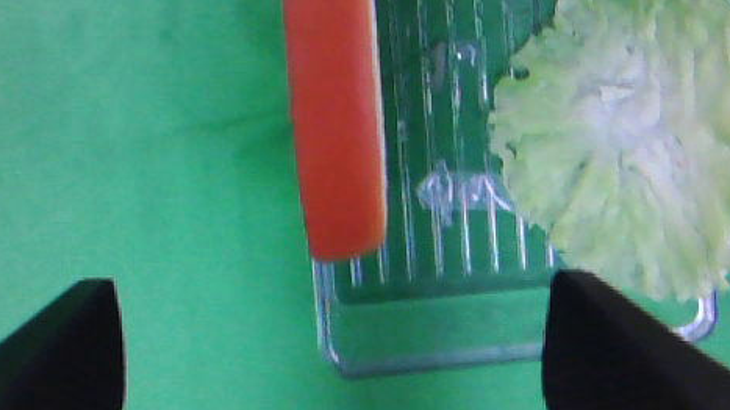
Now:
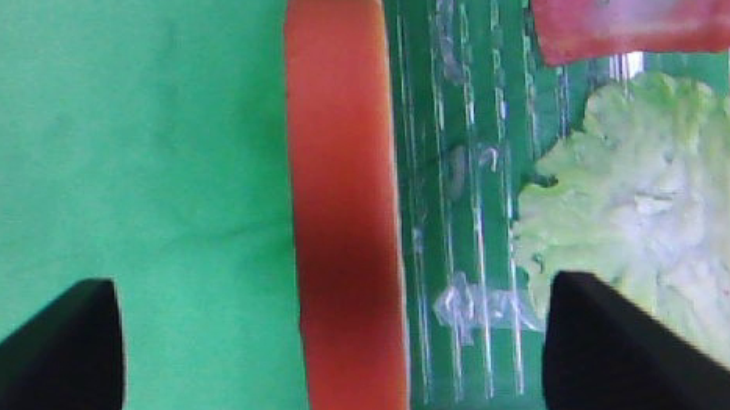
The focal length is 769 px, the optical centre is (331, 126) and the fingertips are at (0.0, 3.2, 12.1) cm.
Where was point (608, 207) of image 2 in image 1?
[576, 97]
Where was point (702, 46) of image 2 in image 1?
out of view
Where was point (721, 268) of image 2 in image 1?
[675, 143]
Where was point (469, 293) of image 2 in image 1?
[449, 178]
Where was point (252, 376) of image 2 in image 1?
[250, 254]
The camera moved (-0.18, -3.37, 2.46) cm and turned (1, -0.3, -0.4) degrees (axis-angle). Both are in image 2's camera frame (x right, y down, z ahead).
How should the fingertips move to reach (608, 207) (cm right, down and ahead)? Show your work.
Same point in image 1: (576, 97)
Lens distortion: small
Without the rotation = (576, 97) rotated by (-1, 0.3, 0.4) degrees = (580, 112)
Shift in y = 112 - 207 = -95 px
Pixels from centre = 112 - 126 = -14 px
Depth = (focal length * move down - pixels from centre * move ahead) / shift = (769 * (-3.37) - (-14) * 2.46) / (-95) = (-2591.53 - (-34.44)) / (-95) = -2557.09 / (-95) = 26.9 cm
Right of the camera = (x - centre x) * depth / focal length = (608 - 331) * 26.9 / 769 = 9.7 cm
Down from the camera = (y - centre y) * depth / focal length = (207 - 126) * 26.9 / 769 = 2.8 cm
Offset = (right, down, depth) - fingertips = (9.7, 2.8, 26.9) - (0.0, 3.2, 12.1) = (9.7, -0.4, 14.8) cm
Would closing now pinch that exact spot? no
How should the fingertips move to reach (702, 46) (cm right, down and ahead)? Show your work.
Same point in image 1: out of view, so can't triangulate
Depth: about 24.5 cm
Right of the camera = (x - centre x) * depth / focal length = (702 - 331) * 24.5 / 769 = 11.8 cm
Down from the camera = (y - centre y) * depth / focal length = (46 - 126) * 24.5 / 769 = -2.5 cm
Offset = (right, down, depth) - fingertips = (11.8, -2.5, 24.5) - (0.0, 3.2, 12.1) = (11.8, -5.7, 12.4) cm
Would closing now pinch that exact spot? no
